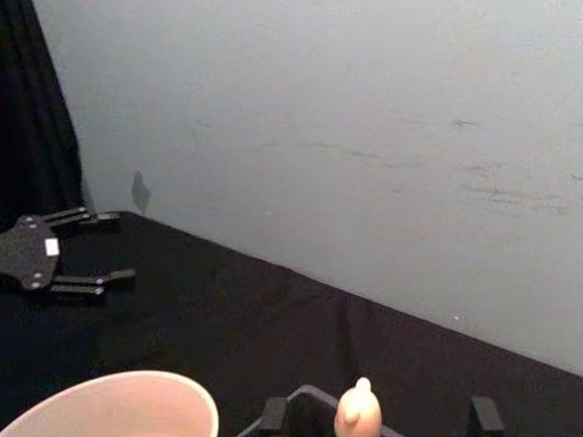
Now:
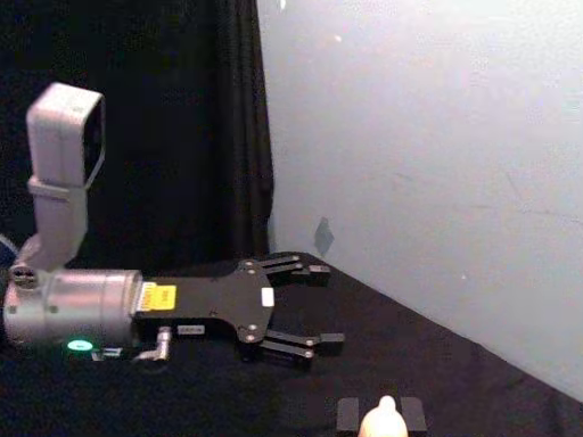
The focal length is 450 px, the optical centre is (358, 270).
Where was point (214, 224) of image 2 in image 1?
[12, 193]
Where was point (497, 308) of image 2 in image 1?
[298, 236]
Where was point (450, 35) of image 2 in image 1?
out of view
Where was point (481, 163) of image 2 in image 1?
[264, 105]
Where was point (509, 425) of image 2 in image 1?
[306, 327]
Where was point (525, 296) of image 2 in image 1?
[317, 221]
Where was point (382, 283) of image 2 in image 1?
[202, 231]
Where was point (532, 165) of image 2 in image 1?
[303, 104]
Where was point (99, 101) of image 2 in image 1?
out of view
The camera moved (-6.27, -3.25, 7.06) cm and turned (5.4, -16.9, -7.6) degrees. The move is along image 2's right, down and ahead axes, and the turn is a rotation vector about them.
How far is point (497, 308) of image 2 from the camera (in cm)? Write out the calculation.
Same point in image 1: (298, 236)
Lens distortion: small
Corrected for the turn = (298, 236) rotated by (-5.4, 16.9, 7.6) degrees = (434, 280)
Disparity in x = 434 - 497 = -63 px
Pixels from centre = 434 - 358 = 76 px
Depth = (focal length * move right - pixels from centre * move ahead) / disparity = (450 * (-6.27) - 76 * 7.06) / (-63) = (-2821.5 - 536.56) / (-63) = -3358.06 / (-63) = 53.3 cm
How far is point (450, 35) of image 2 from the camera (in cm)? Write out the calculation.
Same point in image 1: out of view, so can't triangulate
Depth ~ 50.7 cm
